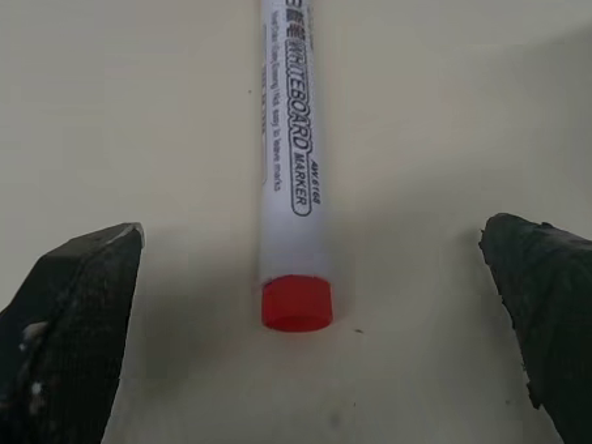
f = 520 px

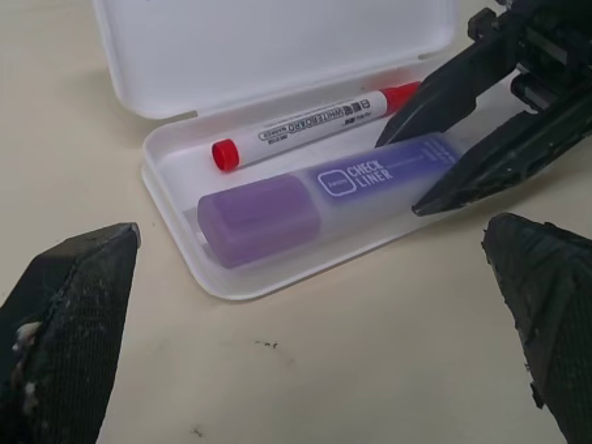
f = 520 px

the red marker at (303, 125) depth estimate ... 25 cm.
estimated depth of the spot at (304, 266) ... 21 cm.
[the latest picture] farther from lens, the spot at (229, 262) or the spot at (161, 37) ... The spot at (161, 37).
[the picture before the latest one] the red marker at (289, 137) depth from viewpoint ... 12 cm.
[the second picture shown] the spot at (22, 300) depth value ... 7 cm.
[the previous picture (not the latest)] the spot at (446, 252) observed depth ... 12 cm.
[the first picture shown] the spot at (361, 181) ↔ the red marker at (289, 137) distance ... 2 cm.
